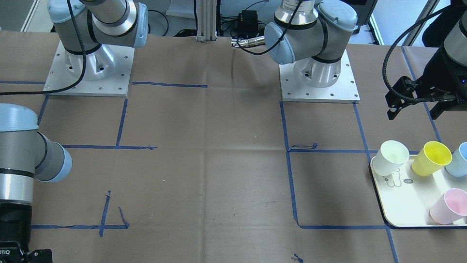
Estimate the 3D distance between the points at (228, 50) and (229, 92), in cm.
17.1
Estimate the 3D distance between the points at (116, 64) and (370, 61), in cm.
87.5
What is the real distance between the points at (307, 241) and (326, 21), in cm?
59.6
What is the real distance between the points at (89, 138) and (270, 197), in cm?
54.7
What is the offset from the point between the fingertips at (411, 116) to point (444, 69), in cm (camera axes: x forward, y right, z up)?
-14.8, -2.5, 5.0
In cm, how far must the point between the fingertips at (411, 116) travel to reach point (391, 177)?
29.9
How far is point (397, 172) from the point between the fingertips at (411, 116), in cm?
30.7
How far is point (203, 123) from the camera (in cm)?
101.8
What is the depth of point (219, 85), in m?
1.10
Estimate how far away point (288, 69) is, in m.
1.13
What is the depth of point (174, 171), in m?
0.94
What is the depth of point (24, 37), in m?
1.16
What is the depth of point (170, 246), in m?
0.83
